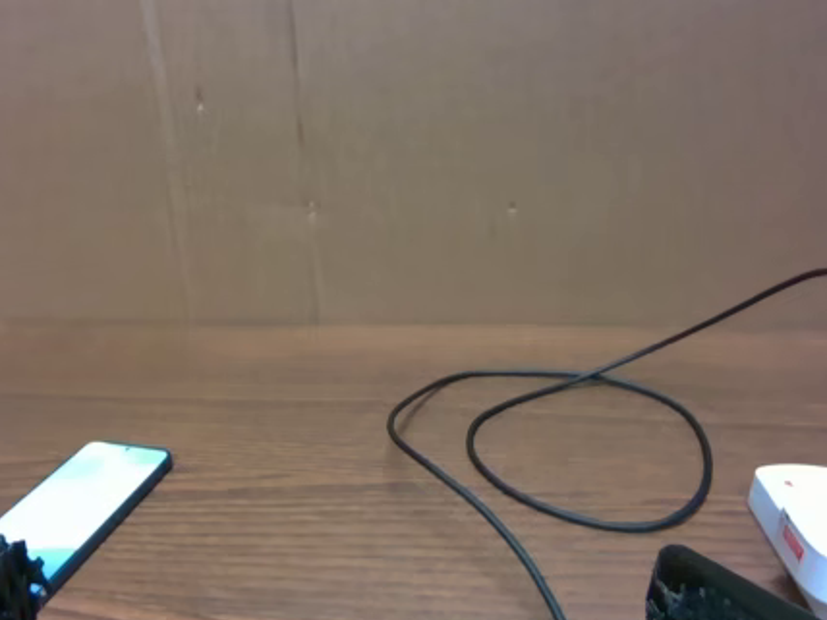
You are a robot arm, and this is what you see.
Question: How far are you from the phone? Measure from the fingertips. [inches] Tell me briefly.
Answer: The phone sits 14.1in from the gripper's fingertips.

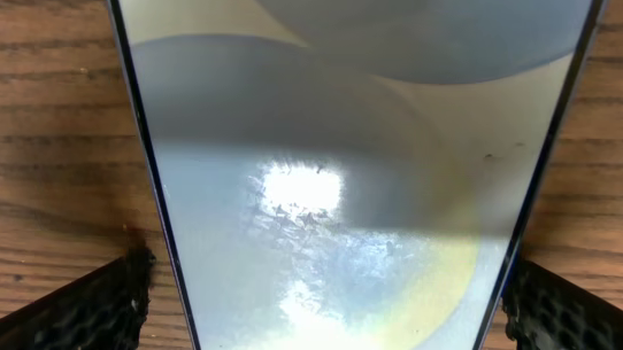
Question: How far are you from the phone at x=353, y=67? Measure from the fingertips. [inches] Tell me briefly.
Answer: The phone sits 2.3in from the gripper's fingertips.

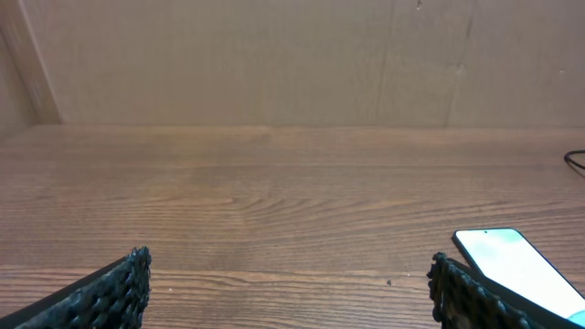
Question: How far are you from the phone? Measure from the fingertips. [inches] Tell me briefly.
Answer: The phone sits 12.4in from the gripper's fingertips.

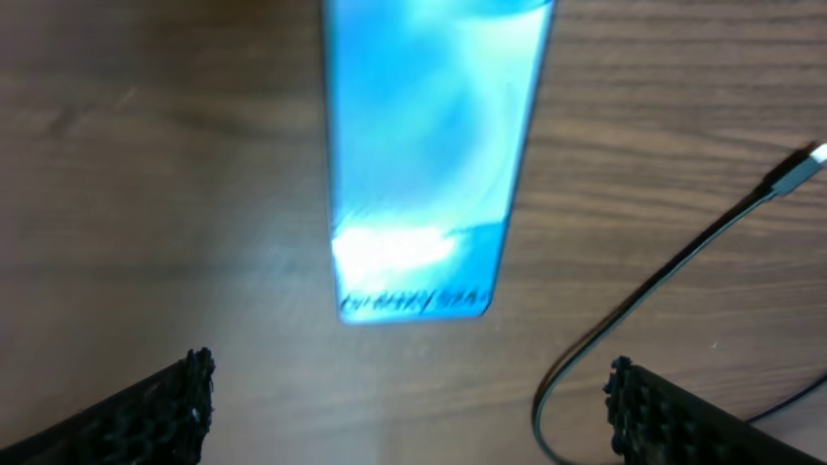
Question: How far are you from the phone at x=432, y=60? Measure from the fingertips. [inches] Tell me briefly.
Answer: The phone sits 4.1in from the gripper's fingertips.

